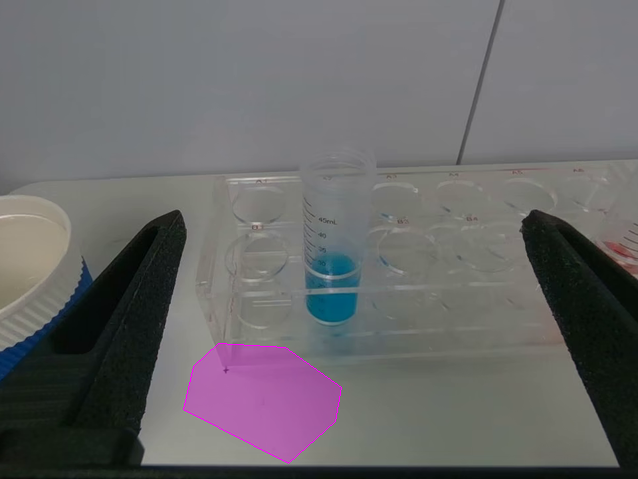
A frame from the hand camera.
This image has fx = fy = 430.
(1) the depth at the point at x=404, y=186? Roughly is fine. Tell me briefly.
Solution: It's 0.32 metres away.
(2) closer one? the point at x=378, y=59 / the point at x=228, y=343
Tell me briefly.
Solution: Looks like the point at x=228, y=343.
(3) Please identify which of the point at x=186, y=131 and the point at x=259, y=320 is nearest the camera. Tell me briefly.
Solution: The point at x=259, y=320 is the nearer one.
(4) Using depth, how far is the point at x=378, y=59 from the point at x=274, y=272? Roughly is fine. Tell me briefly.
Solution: My estimate is 0.17 metres.
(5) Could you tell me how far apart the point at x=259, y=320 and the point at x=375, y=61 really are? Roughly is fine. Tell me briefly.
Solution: Somewhere around 0.20 metres.
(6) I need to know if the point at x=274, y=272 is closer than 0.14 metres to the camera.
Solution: No
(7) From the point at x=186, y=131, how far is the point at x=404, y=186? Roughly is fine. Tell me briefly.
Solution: I'd say 0.18 metres.
